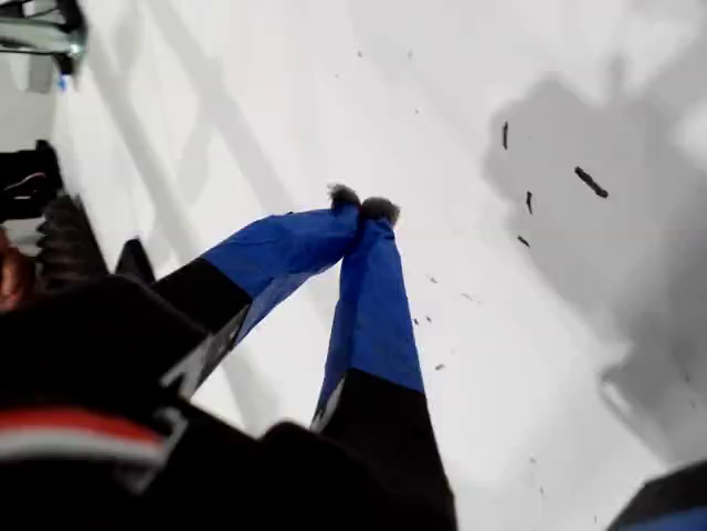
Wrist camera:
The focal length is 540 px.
Depth to the spot at x=464, y=399, please.
27.8 centimetres

Need the closer of the spot at x=335, y=59 and the spot at x=454, y=123 to the camera.
the spot at x=454, y=123

I want to know how far the spot at x=464, y=399 is from the spot at x=366, y=133.
15.3 centimetres

what depth is the spot at x=650, y=406 at
21.0 centimetres

